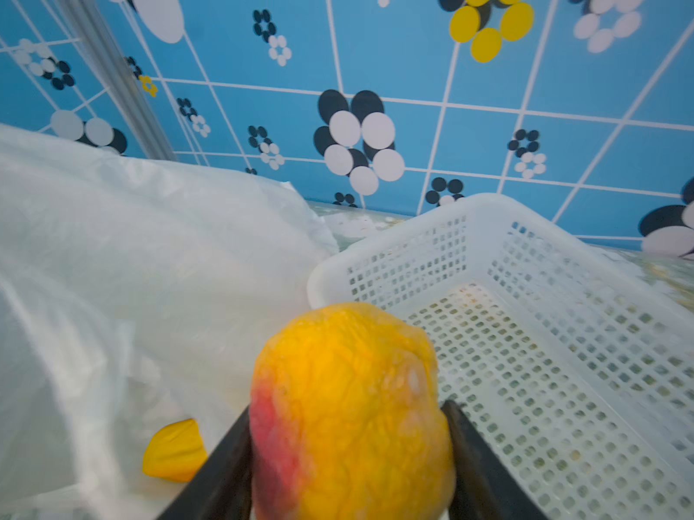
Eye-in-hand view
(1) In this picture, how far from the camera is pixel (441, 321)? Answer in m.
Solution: 0.362 m from the camera.
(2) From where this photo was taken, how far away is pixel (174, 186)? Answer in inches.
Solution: It's roughly 8.9 in from the lens.
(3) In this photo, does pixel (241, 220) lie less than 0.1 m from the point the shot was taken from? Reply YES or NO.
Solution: NO
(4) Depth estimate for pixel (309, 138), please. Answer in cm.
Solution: It's roughly 50.9 cm from the lens.
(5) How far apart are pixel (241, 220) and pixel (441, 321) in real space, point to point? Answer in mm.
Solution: Around 257 mm, point to point.
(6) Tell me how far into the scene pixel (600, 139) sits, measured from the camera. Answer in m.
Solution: Pixel (600, 139) sits about 0.362 m away.
